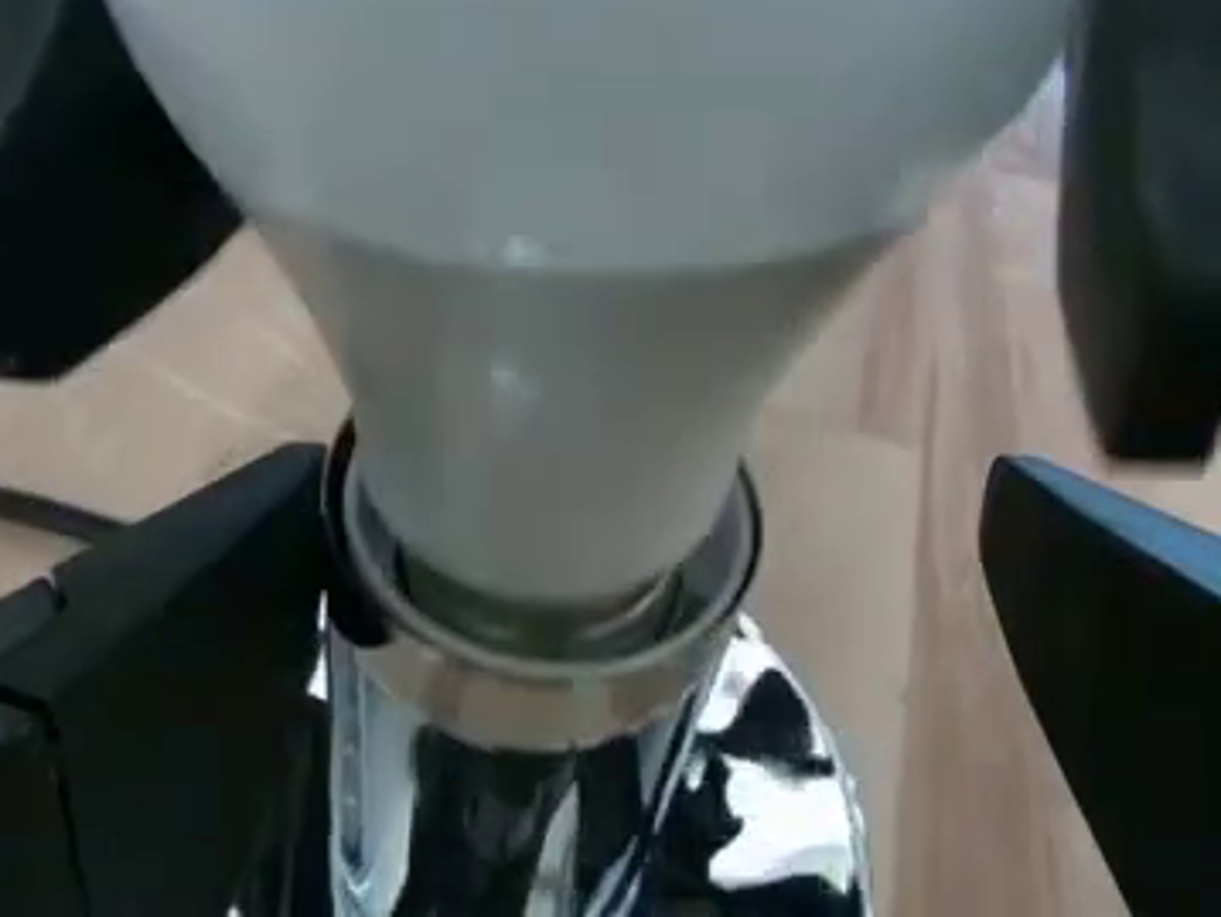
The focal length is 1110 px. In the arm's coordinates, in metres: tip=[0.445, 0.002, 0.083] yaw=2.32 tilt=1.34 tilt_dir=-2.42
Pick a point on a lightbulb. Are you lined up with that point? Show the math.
Lightbulb: at (564, 134)
Spot straight below the gripper: (577, 889)
Gap right in the image ≈ -0.016 m
Gap up in the image ≈ -0.036 m (measured parallel to the ground, though from here the point appears above the landing spot)
Image right, in the arm's axes = (cos(yaw), sin(yaw)) = (cos(2.32), sin(2.32)) = (-0.681, 0.732)
Image up, in the arm's axes = (-sin(yaw), cos(yaw)) = (-0.732, -0.681)
Move = gap right × image right + gap up × image up = -0.016 × (-0.681, 0.732) + (-0.036) × (-0.732, -0.681) = (0.037, 0.013) m
New position = tip + move = (0.445, 0.002) + (0.037, 0.013) = (0.482, 0.015) m
Distance to move = √(0.037² + 0.013²) = 0.039 m
Lined up (within 0.02 m)? 0.039 ≥ 0.02, so no
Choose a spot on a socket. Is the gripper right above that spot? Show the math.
Socket: at (547, 710)
Spot straight below the gripper: (577, 889)
Gap right in the image ≈ -0.011 m
Gap up in the image ≈ -0.022 m (measured parallel to the ground, though from here the point appears above the landing spot)
Image right, in the arm's axes = (cos(yaw), sin(yaw)) = (cos(2.32), sin(2.32)) = (-0.681, 0.732)
Image up, in the arm's axes = (-sin(yaw), cos(yaw)) = (-0.732, -0.681)
Move = gap right × image right + gap up × image up = -0.011 × (-0.681, 0.732) + (-0.022) × (-0.732, -0.681) = (0.024, 0.007) m
New position = tip + move = (0.445, 0.002) + (0.024, 0.007) = (0.469, 0.009) m
Distance to move = √(0.024² + 0.007²) = 0.025 m
Lined up (within 0.02 m)? 0.025 ≥ 0.02, so no
